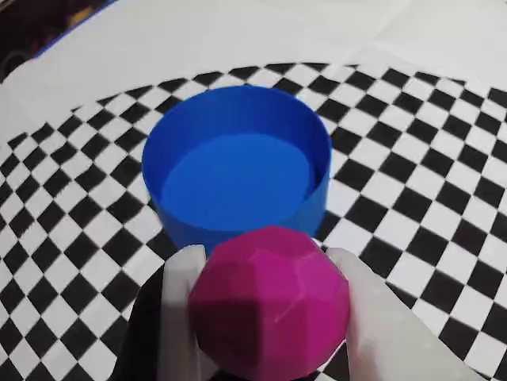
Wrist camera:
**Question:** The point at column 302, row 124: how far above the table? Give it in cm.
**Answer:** 2.4 cm.

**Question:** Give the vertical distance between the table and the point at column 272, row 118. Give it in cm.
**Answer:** 1.7 cm.

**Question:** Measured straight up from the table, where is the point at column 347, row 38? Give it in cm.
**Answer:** 0.0 cm.

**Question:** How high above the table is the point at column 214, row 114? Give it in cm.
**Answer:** 2.3 cm.

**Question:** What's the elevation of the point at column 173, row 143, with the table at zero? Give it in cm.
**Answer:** 1.9 cm.

